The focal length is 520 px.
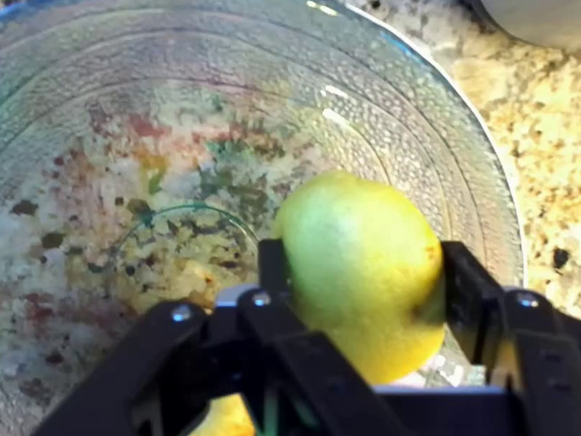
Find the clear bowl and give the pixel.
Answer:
(21, 86)

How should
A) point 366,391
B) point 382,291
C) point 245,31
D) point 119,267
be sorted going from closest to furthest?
point 366,391, point 382,291, point 245,31, point 119,267

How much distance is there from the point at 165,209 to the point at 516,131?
23.2cm

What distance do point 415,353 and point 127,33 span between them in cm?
15.1

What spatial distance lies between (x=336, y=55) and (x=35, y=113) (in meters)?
0.123

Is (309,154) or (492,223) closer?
(492,223)

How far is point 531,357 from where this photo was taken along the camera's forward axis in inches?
3.85

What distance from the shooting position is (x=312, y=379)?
3.51 inches

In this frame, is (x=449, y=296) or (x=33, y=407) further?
(x=33, y=407)

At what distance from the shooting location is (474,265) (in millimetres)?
150

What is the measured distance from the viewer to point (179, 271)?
0.976ft

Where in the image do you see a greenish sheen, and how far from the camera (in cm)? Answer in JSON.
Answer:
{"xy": [350, 279], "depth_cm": 15.1}

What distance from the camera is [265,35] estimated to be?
205mm

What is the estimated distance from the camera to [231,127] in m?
0.285

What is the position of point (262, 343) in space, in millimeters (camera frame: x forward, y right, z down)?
(104, -6, 25)

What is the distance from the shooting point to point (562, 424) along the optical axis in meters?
0.078

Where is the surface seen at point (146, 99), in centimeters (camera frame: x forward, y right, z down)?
(26.8, -7.4, -6.1)

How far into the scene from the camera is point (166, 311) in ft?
0.376

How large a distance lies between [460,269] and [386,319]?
0.083 feet
